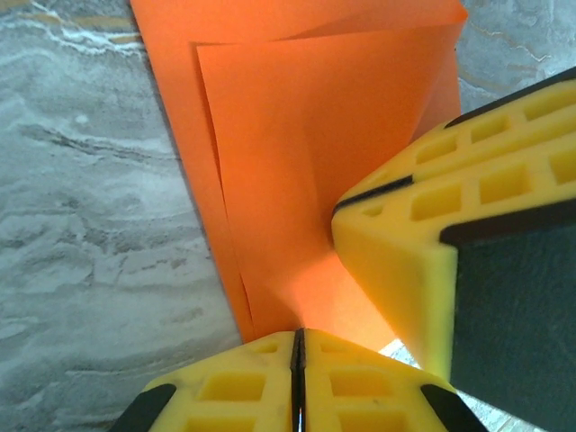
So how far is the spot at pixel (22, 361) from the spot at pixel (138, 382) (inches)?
0.8 in
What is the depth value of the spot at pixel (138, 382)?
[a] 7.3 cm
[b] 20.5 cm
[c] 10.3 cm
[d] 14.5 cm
a
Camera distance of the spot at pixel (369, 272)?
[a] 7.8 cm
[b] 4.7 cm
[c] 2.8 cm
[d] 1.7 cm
a
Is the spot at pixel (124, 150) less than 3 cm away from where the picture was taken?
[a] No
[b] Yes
a
